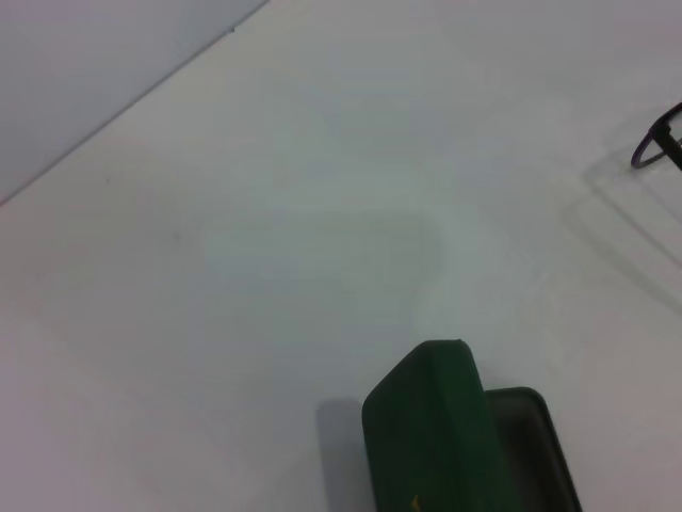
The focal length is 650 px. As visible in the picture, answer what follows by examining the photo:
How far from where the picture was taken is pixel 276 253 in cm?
32.3

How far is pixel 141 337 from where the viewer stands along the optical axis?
294mm

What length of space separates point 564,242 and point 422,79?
133 mm

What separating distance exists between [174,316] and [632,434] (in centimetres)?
21.1

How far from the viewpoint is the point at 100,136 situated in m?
0.35

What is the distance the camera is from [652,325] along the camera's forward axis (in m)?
0.32

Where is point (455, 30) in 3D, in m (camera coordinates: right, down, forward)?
(0.079, -0.148, 0.423)

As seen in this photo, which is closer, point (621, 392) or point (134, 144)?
point (621, 392)

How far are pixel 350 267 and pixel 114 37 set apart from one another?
16.3 centimetres

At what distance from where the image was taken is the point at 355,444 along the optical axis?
276mm

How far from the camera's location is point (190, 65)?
1.264 feet

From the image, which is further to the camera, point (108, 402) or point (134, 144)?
point (134, 144)

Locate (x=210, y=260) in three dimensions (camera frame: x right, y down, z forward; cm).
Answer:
(-6.0, 0.1, 31.8)

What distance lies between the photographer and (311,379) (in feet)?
0.95

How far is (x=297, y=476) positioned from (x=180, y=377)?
0.07 m

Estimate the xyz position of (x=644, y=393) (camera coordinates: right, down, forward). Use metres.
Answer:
(0.141, 0.061, 0.299)

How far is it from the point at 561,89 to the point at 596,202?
0.285 ft

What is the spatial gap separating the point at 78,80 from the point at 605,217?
11.04 inches

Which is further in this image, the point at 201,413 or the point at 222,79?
the point at 222,79

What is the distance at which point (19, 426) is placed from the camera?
0.885 feet

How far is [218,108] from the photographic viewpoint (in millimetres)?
371
